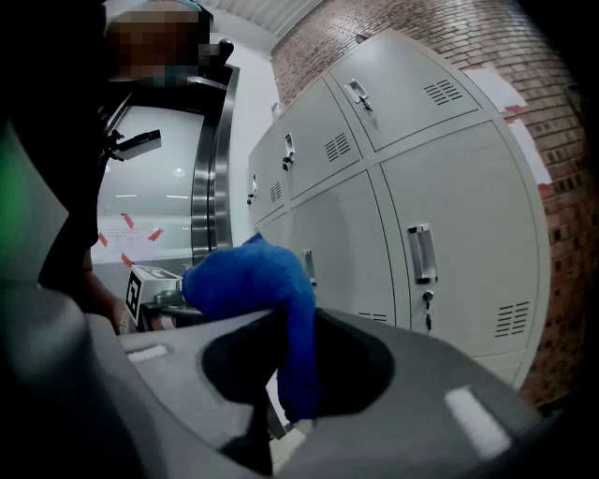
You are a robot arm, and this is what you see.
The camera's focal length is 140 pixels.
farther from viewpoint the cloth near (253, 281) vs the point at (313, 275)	the point at (313, 275)
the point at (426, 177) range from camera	197 millimetres
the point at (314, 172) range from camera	391 millimetres
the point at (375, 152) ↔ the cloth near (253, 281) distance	342 millimetres
